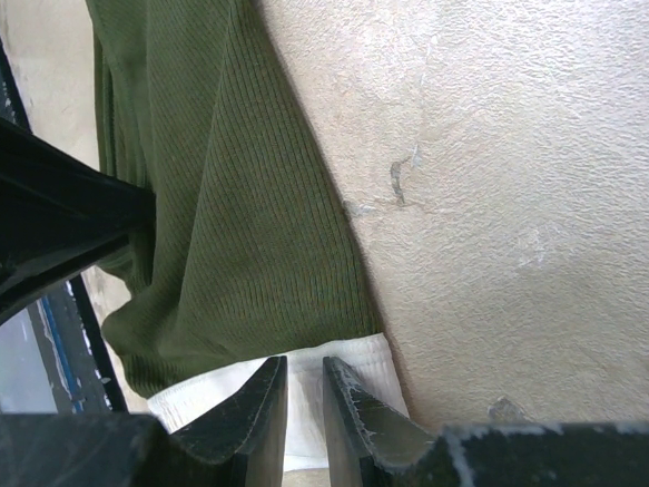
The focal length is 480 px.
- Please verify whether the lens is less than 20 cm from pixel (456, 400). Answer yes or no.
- Yes.
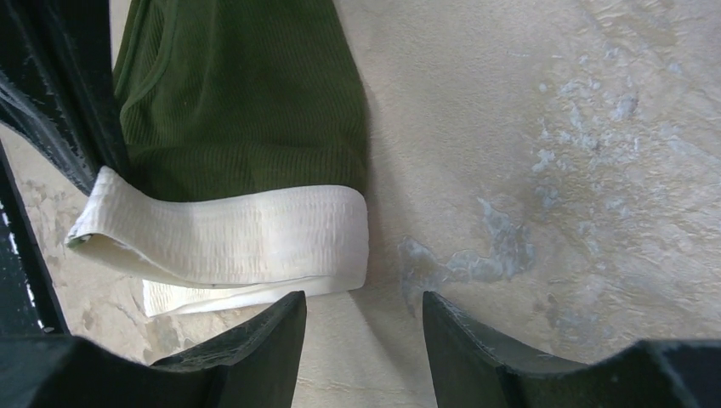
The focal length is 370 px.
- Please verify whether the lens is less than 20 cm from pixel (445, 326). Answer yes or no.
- Yes.
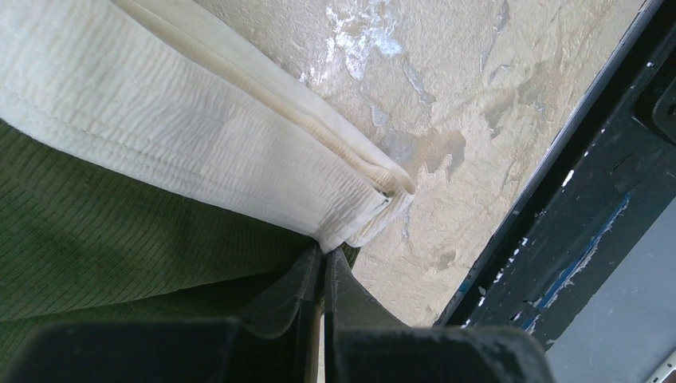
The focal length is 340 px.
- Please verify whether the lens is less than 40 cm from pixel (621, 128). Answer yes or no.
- Yes.
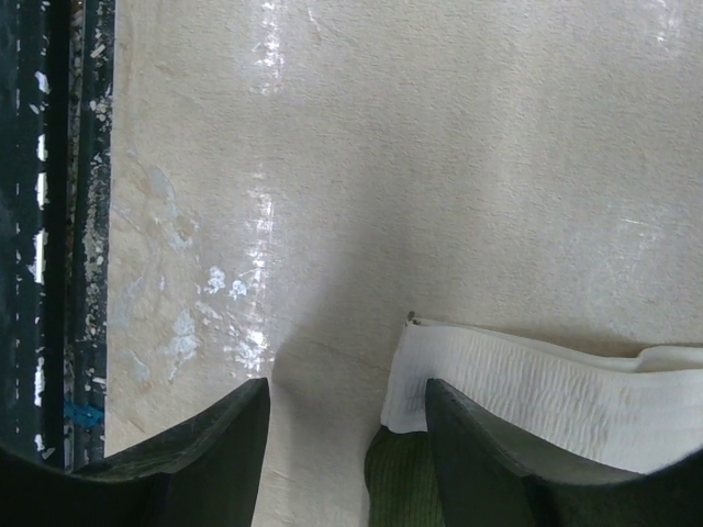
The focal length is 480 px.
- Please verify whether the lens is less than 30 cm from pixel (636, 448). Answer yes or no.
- Yes.
